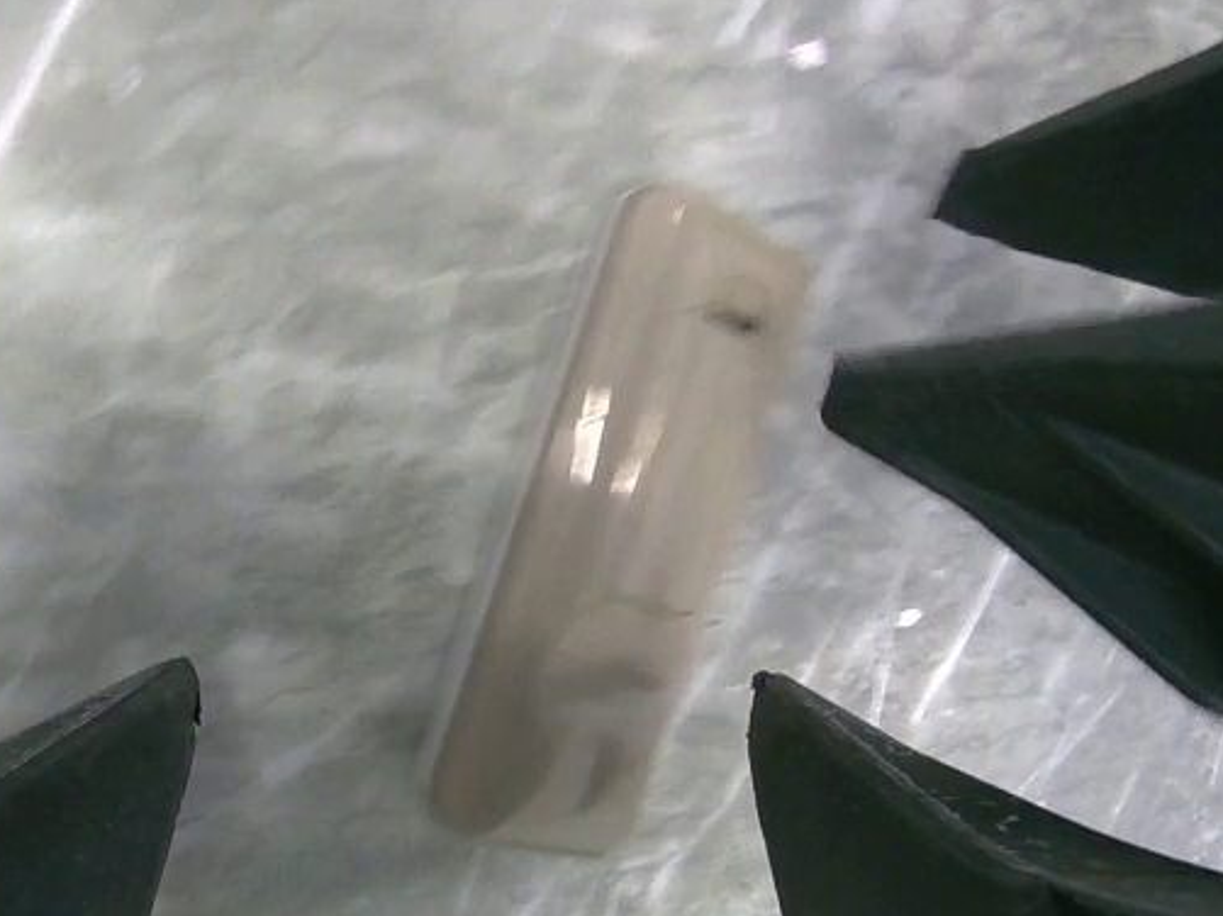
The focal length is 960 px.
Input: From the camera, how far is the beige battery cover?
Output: ~7.2in.
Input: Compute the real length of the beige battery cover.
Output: ~5.0in.
